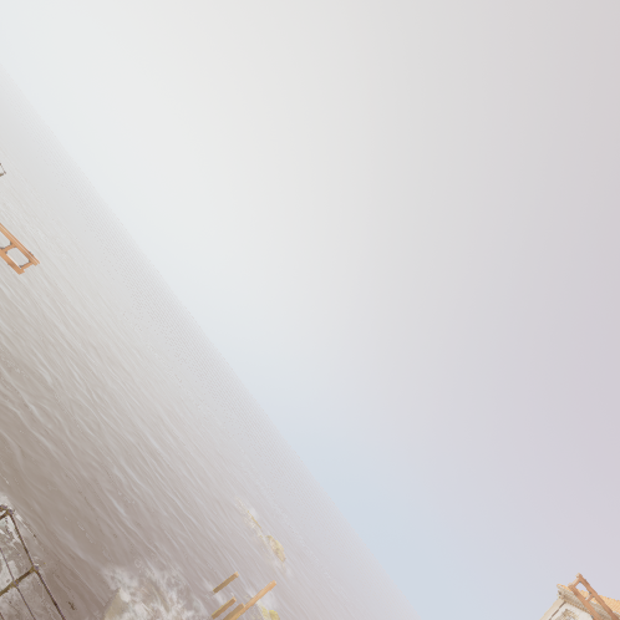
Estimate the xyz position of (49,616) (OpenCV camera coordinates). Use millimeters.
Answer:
(-11862, 14168, 18007)

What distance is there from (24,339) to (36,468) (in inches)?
658

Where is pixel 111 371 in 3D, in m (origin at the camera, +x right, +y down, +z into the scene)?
(-26.45, 8.74, 55.03)

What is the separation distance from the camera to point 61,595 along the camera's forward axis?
1955cm

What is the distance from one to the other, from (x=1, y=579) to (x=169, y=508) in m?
23.6

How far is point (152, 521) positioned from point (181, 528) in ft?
17.4

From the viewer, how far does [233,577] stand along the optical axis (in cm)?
3195

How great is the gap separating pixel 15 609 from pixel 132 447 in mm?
26104

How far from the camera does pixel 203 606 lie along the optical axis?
30895 millimetres

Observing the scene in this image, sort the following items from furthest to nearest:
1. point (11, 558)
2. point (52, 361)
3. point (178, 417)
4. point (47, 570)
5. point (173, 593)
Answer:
point (178, 417), point (52, 361), point (173, 593), point (47, 570), point (11, 558)

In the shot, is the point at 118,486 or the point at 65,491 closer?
the point at 65,491

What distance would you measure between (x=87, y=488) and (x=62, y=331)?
26.0 meters

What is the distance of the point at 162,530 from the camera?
34.2 m

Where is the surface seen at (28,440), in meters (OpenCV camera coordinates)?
(-18.32, 8.73, 26.76)

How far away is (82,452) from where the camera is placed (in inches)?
1259

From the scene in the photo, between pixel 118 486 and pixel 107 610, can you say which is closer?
pixel 107 610

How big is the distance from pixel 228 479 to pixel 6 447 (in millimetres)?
53958

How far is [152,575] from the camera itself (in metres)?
27.2

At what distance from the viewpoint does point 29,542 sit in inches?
800

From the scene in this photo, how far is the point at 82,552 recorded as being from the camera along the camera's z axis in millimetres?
23282

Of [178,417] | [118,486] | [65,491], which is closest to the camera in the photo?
[65,491]

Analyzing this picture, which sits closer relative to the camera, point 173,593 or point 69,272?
point 173,593

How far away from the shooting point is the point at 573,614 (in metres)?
23.2
